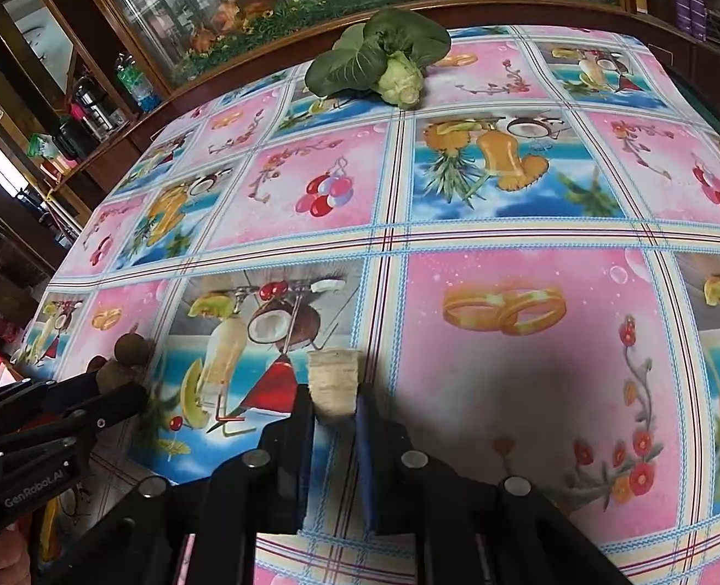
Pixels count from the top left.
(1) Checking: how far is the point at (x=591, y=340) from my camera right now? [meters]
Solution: Roughly 0.11 m.
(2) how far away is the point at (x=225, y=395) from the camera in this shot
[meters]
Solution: Roughly 0.15 m.
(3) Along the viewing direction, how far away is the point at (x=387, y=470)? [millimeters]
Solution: Roughly 74 mm.
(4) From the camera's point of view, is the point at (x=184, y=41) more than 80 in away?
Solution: No.
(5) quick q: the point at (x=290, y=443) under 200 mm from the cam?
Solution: Yes.
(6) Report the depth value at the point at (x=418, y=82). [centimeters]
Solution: Roughly 24 cm.
